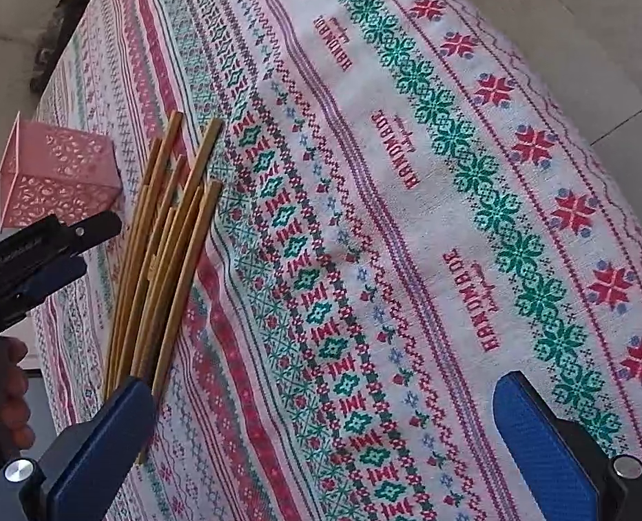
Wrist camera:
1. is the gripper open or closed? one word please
open
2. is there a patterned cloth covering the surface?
yes, a cloth with colorful patterned bands covers it.
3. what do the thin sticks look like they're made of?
wood or bamboo
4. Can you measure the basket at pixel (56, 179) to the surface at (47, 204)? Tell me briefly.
Looks like 1 in.
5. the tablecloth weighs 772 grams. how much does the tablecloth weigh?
the tablecloth weighs 772 grams.
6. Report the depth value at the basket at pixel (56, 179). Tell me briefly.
Estimated at 12 in.
